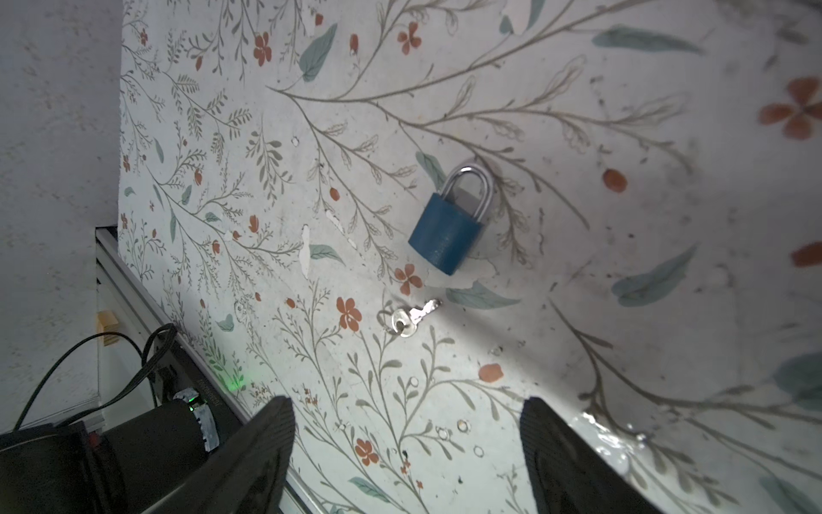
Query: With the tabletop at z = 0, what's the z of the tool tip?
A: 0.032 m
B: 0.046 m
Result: B: 0.046 m
